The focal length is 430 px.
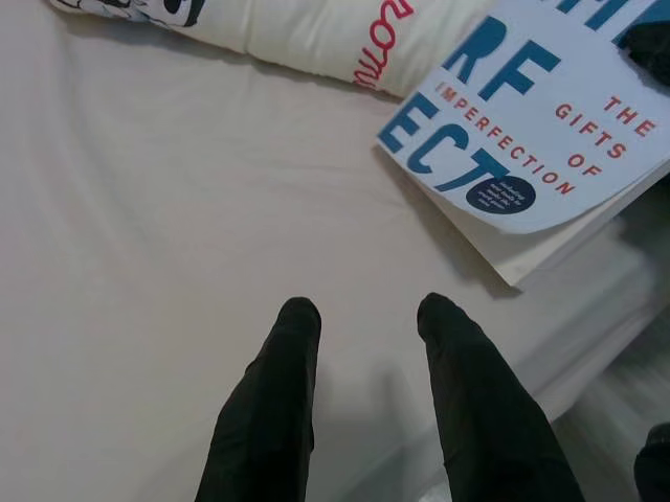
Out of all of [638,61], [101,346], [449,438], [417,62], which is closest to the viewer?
[449,438]

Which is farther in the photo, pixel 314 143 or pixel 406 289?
pixel 314 143

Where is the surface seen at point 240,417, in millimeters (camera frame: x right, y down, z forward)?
(-15, 26, 66)

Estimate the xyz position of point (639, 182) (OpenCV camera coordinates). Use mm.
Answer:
(140, -32, 196)

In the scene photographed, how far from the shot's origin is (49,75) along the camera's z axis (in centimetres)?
38.1

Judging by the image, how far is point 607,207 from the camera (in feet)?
0.668

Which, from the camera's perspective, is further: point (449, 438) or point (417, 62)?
point (417, 62)

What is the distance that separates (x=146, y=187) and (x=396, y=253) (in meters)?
0.184

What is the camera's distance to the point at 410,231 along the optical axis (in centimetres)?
27.6

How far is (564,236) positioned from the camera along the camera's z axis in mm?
218

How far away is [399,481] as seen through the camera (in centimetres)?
22.4

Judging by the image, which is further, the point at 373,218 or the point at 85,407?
the point at 373,218

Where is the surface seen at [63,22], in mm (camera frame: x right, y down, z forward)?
(-273, -228, 424)

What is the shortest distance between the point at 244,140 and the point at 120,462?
224 mm

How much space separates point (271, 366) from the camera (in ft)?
0.246

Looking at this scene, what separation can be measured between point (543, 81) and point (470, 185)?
67 mm

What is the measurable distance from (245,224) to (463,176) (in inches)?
5.57

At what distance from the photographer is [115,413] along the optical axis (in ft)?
0.739

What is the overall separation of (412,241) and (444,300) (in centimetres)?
17.3

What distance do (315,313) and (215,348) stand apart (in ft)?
0.514

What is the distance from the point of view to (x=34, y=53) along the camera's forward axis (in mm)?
400

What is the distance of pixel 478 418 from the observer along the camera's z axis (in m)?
0.066

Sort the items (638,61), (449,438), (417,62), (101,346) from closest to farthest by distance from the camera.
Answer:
(449,438) → (638,61) → (101,346) → (417,62)
